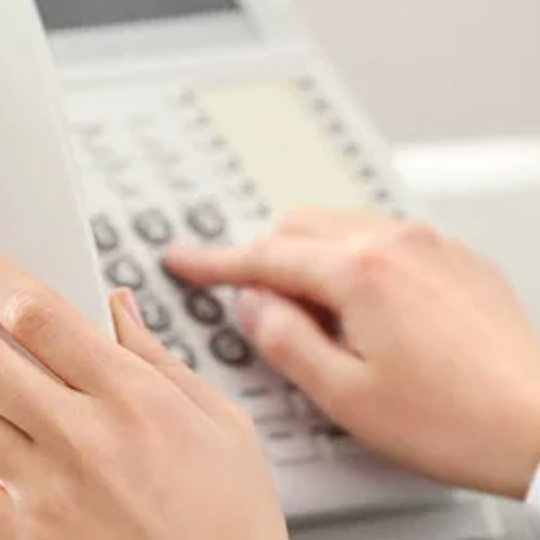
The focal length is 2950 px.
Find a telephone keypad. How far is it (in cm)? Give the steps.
Position in the image: (203, 205)
Opposite edges: (138, 102), (297, 463)
Size in pixels = sqrt((297 - 138)**2 + (463 - 102)**2) = 394 px
Real size ~ 11.7 cm
Distance = focal length * real size / size in pixels = 2950 * 11.7 / 394 = 87.6 cm
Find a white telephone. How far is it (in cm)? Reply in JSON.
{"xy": [143, 177], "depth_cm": 88.7}
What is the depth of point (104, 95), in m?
0.917
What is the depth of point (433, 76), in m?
1.152
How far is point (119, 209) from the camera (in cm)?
87.3
